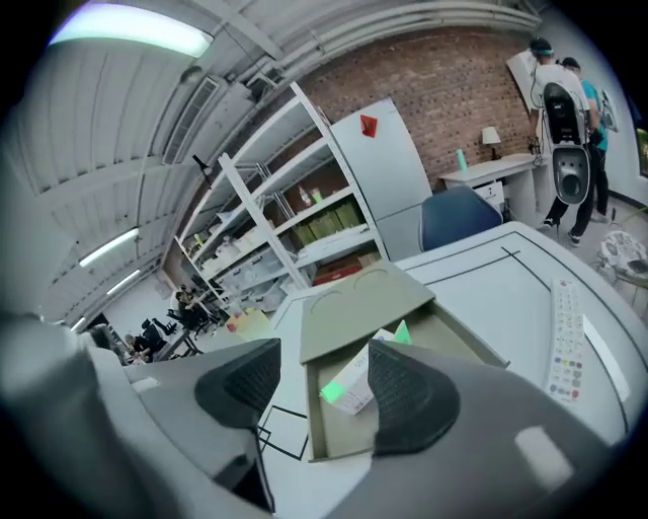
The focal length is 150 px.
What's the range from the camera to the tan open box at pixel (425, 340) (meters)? 0.19
